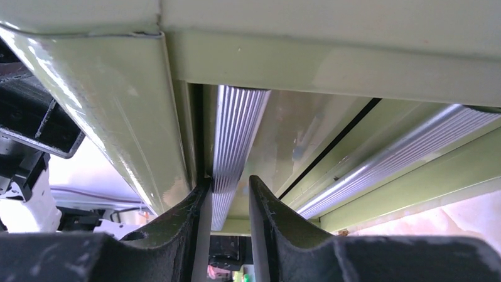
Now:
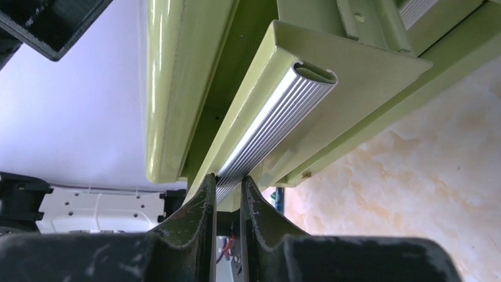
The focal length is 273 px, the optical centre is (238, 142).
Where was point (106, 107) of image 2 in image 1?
hidden
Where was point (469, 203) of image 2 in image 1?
out of view
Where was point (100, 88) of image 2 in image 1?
hidden
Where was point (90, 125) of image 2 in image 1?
hidden
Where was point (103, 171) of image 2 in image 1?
hidden
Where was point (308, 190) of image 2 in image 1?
hidden
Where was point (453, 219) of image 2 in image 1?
out of view
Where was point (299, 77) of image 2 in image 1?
moved
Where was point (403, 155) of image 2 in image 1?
hidden
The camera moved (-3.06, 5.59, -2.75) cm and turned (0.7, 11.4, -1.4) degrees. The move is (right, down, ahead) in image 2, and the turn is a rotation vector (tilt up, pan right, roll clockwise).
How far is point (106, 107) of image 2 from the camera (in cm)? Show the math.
Match in image 1: hidden, so can't triangulate
Estimated depth ≈ 69.4 cm
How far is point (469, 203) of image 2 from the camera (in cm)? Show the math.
Match in image 1: out of view, so can't triangulate
Estimated depth ≈ 15.1 cm
